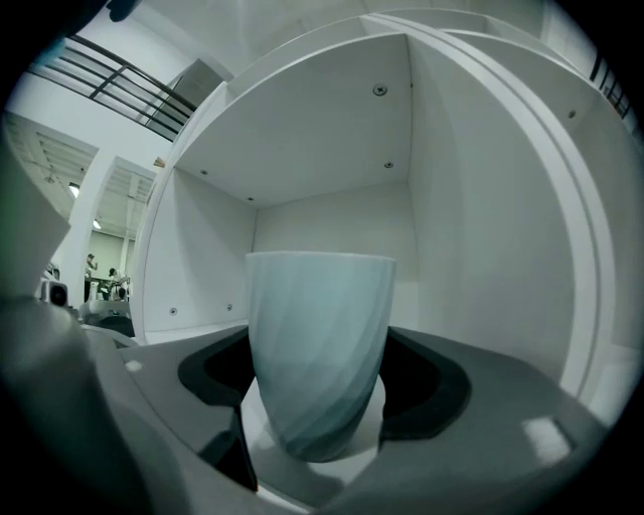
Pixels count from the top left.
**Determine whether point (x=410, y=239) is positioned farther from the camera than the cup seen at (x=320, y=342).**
Yes

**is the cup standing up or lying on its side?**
standing upright

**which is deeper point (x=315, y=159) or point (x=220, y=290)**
Point (x=220, y=290)

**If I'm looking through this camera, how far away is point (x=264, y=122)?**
Around 146 mm

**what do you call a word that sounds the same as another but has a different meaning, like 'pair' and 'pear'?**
It's called a homophone.

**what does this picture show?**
A fisheye view of a pale blue-grey cup between gripper jaws in front of a white shelf compartment.

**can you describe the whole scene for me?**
A pale blue-grey cup with faint diagonal ridges sits between the dark-padded jaws of a gripper, in front of an empty white shelf compartment. Off to the left there's a white building interior with a dark railing up high and some people in the distance. The view is a round, fisheye one with black corners.

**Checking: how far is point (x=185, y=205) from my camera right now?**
Around 226 mm

